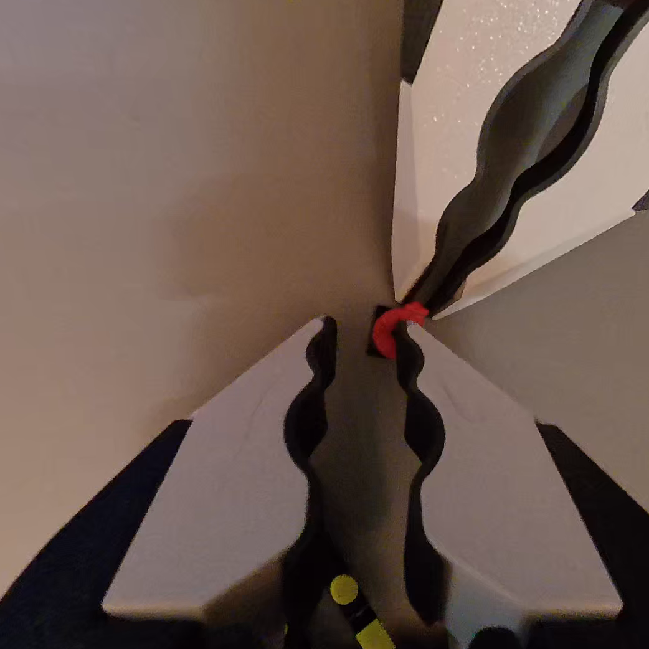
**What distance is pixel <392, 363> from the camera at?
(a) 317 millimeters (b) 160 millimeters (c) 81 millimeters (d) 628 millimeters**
(b)

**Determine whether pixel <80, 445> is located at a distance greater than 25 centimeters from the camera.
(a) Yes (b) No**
(b)

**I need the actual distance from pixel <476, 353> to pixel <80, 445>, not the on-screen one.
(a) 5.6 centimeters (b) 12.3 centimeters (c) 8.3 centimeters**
(b)

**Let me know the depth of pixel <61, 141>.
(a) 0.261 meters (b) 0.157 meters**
(b)

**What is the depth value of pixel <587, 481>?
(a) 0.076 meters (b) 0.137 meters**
(a)

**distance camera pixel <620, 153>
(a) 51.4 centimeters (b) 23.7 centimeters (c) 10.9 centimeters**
(c)

